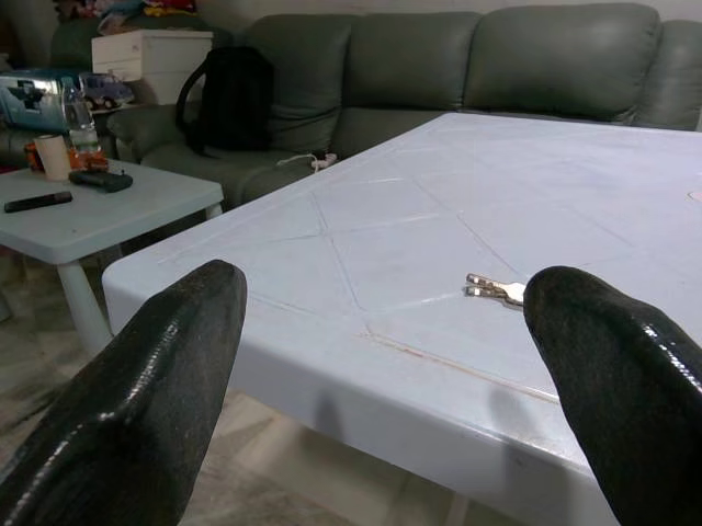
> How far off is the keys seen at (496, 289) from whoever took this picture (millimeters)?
269
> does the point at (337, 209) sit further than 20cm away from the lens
yes
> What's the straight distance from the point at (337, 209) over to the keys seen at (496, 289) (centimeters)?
17.8
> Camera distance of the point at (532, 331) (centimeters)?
10.4
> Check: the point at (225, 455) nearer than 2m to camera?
yes
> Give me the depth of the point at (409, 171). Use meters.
0.520
